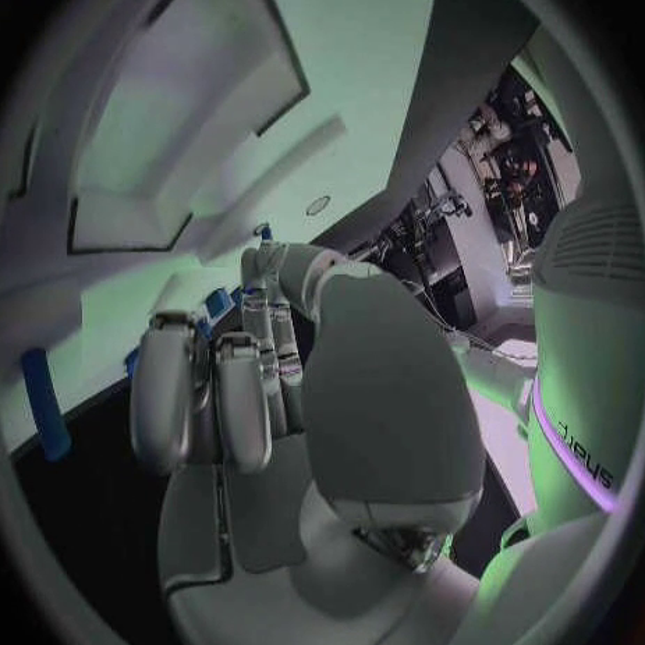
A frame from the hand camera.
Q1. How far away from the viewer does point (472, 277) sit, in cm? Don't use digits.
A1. Two hundred twenty-seven centimetres.

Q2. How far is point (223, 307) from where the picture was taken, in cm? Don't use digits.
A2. Sixteen centimetres.

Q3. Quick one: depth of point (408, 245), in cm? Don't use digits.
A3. Sixty-two centimetres.

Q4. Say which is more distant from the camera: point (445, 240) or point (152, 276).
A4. Point (445, 240).

